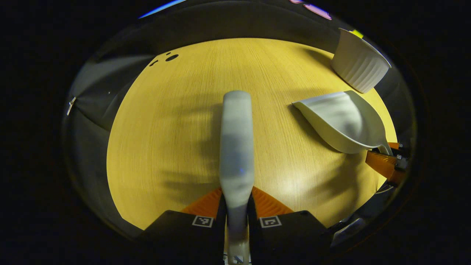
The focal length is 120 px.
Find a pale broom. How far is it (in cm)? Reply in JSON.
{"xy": [236, 147], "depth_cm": 11.2}
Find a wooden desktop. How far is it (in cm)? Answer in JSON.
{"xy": [173, 121], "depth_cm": 18.2}
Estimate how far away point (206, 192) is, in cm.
14.4
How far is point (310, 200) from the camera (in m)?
0.132
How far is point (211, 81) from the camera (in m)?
0.210
